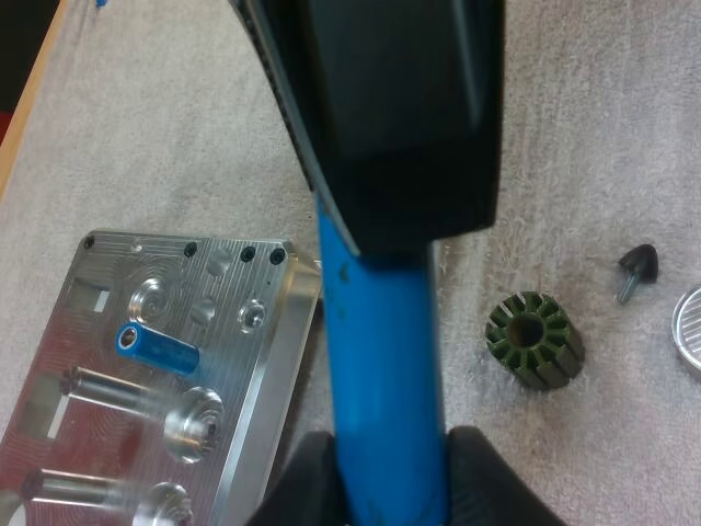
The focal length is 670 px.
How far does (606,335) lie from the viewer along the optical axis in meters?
0.328

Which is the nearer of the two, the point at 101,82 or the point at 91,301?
the point at 91,301

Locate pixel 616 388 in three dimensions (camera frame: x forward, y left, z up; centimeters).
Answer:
(31.7, -11.9, -5.3)

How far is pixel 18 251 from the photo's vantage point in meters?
0.560

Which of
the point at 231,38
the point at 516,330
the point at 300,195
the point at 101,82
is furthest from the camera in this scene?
the point at 101,82

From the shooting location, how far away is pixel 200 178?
49.7cm

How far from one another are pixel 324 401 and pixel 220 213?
0.169 meters

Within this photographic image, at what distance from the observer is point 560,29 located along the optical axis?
0.405m

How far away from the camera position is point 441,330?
366mm

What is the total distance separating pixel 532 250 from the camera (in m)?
0.359

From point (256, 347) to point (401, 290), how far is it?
0.917 ft

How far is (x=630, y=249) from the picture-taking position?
1.108ft

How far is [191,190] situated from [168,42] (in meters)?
0.164

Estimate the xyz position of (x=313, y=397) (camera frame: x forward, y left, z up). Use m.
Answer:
(0.386, 0.029, -0.070)

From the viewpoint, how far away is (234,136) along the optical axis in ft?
1.630

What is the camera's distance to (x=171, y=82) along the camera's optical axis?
21.85 inches

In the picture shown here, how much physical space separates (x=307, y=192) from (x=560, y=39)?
0.599ft

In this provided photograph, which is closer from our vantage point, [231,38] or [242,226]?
[242,226]

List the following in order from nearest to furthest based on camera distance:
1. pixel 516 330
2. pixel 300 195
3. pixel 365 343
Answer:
pixel 365 343, pixel 516 330, pixel 300 195

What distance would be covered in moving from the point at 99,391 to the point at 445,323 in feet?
0.615

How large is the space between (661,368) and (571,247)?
0.076m

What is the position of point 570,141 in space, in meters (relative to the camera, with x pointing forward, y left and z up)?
(0.374, -0.115, 0.075)

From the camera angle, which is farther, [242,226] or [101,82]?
[101,82]
